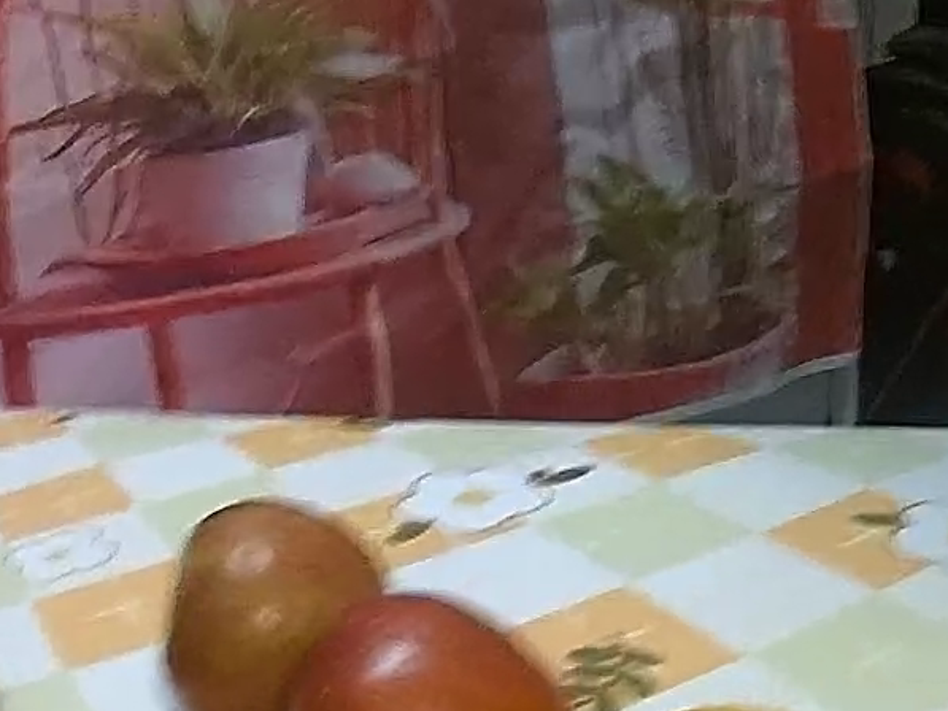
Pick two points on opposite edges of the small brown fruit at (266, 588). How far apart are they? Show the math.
Actual size ~ 5.9 cm
Endpoints: (184, 706), (317, 515)
Apparent size = sqrt((317 - 184)**2 + (706 - 515)**2) = 233 px
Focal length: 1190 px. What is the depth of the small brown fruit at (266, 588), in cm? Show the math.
Depth = focal length * actual size / apparent size = 1190 * 5.9 / 233 = 30.1 cm
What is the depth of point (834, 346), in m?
1.255
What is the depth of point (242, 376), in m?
1.016
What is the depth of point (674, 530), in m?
0.387
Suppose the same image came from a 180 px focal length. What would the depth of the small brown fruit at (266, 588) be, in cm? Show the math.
Depth = focal length * actual size / apparent size = 180 * 5.9 / 233 = 4.6 cm
